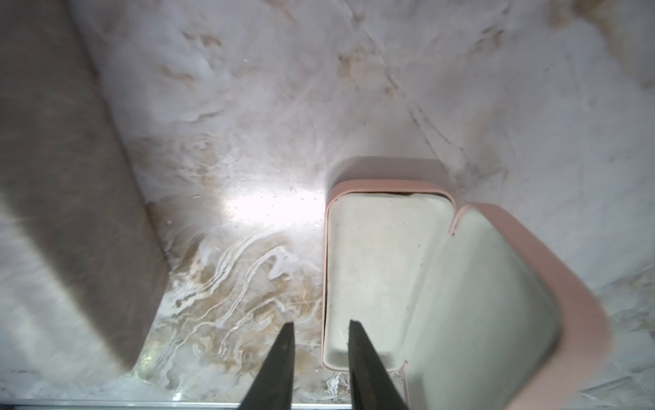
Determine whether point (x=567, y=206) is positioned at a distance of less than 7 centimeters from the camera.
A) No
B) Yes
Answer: A)
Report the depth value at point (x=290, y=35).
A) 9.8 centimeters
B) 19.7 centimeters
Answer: A)
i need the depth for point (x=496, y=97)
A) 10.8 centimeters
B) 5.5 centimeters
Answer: A)
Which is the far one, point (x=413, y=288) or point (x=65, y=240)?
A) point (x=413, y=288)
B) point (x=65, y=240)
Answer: A)
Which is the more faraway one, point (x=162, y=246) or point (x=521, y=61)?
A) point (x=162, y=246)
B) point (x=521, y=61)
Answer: A)
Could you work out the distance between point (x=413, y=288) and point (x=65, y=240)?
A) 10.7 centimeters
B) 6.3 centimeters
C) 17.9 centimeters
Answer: C)
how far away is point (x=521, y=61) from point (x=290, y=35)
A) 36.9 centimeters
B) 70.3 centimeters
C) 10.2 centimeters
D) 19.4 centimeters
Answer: C)
